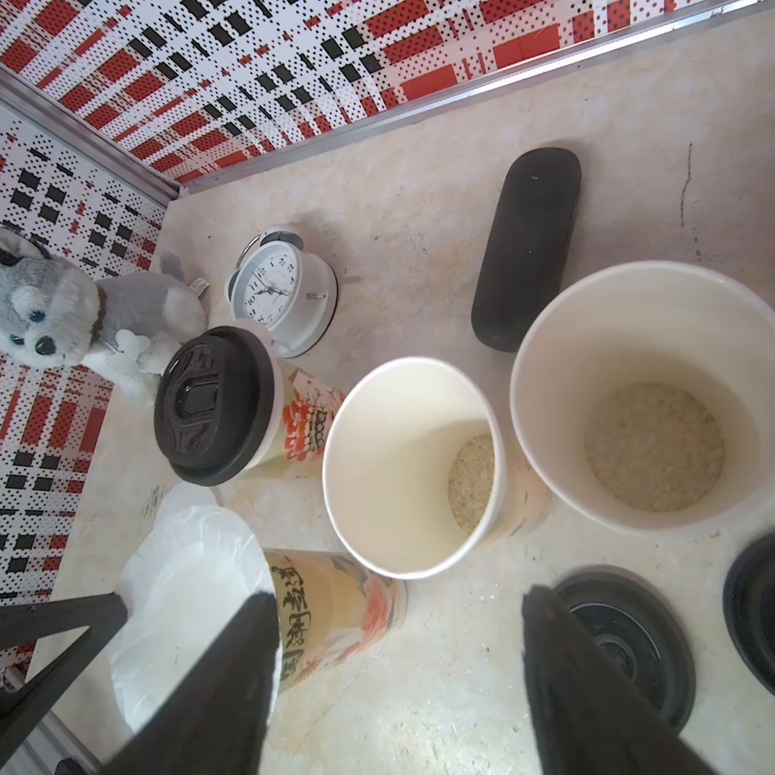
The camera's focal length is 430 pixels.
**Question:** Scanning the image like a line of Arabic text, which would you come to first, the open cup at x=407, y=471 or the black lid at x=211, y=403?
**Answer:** the open cup

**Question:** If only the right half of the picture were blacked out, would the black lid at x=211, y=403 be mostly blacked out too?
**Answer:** no

